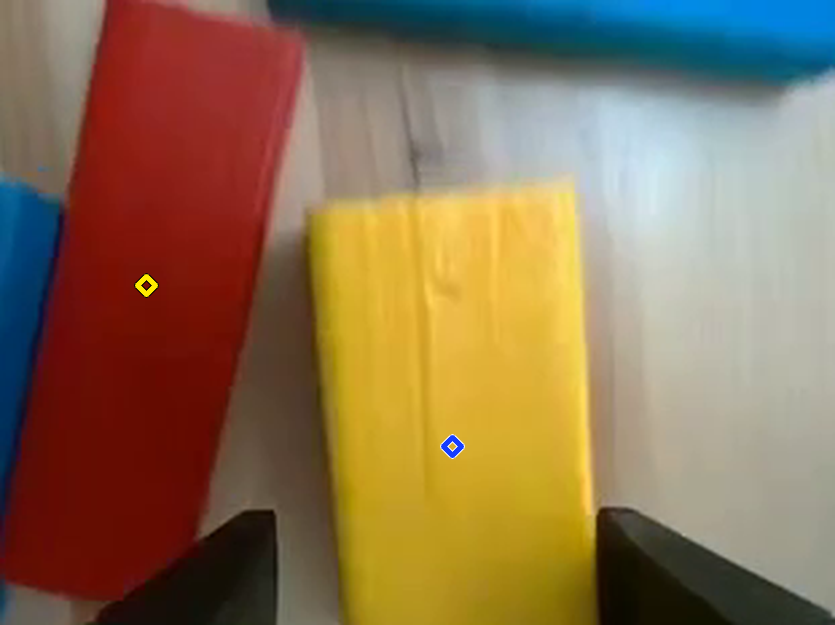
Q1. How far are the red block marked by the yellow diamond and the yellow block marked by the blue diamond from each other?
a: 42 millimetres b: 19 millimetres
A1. a

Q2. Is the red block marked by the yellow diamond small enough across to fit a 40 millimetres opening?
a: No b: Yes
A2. b

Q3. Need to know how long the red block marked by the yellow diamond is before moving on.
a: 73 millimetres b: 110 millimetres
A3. a

